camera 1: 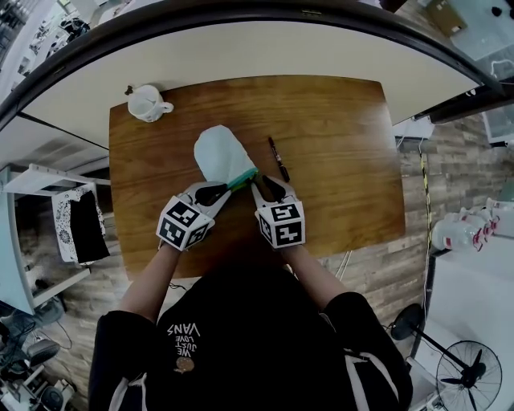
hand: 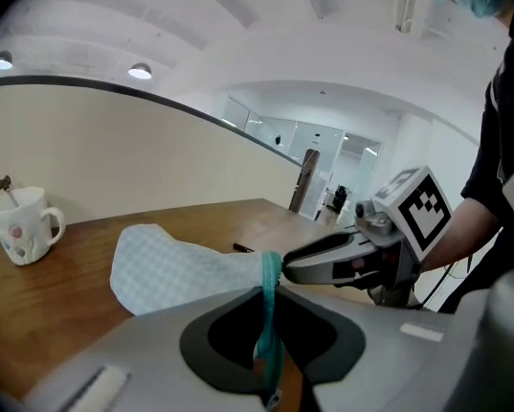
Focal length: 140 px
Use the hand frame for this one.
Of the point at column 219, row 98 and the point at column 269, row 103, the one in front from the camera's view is the point at column 219, row 98.
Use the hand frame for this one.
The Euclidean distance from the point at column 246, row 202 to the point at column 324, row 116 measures 3.92 metres.
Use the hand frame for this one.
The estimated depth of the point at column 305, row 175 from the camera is 1.73 metres.
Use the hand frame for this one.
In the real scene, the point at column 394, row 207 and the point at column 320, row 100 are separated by 4.33 metres, point to point.
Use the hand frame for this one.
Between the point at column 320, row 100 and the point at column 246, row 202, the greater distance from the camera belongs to the point at column 320, row 100.
